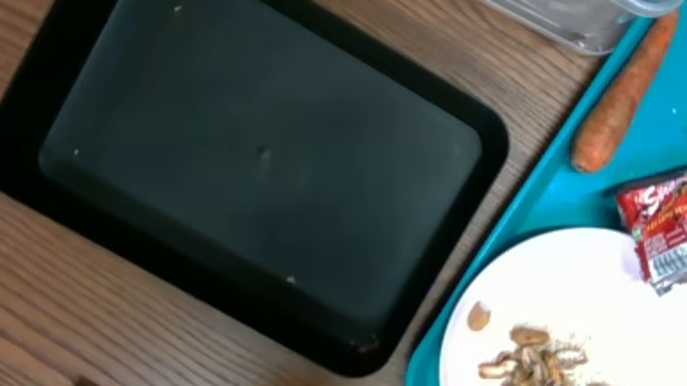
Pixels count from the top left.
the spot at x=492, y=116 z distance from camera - 374 millimetres
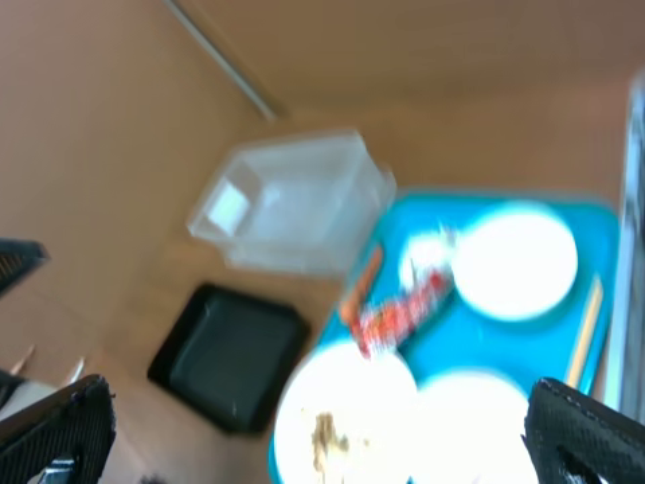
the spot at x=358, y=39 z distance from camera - 738 millimetres
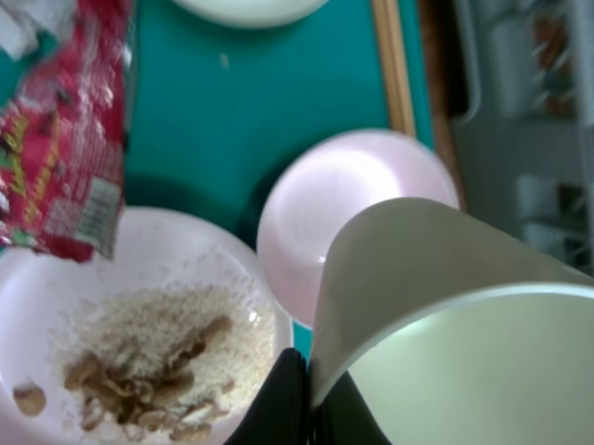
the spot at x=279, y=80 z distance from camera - 238 millimetres
